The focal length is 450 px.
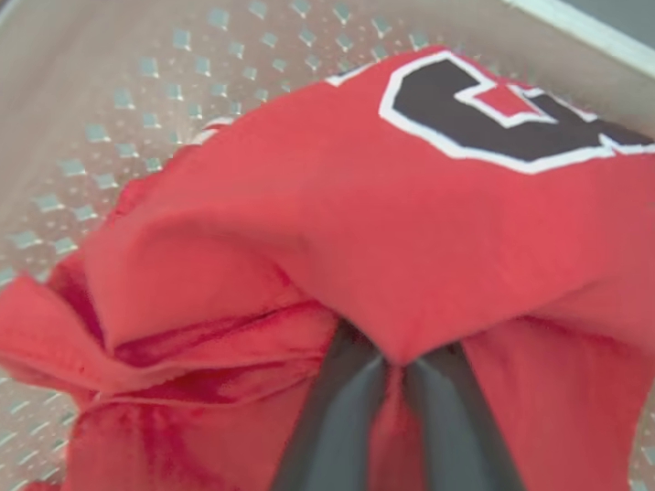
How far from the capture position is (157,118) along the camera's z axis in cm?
17.6

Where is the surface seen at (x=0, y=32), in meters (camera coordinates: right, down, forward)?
(-0.078, -0.051, 0.119)

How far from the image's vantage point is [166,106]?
0.174 metres

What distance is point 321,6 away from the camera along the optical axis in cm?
14.3

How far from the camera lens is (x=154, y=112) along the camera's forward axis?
173 millimetres

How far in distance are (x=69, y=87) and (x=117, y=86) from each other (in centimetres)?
1.5

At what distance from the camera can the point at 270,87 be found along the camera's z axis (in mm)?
180

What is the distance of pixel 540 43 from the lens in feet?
0.379

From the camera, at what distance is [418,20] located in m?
0.133

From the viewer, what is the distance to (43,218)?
16.4 cm

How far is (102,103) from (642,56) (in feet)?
0.519

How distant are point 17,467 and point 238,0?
0.655 ft

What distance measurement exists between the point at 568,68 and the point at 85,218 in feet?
0.558

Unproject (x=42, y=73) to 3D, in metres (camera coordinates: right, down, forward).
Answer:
(-0.076, -0.047, 0.134)

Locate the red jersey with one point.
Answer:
(389, 214)

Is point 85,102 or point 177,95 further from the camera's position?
point 177,95
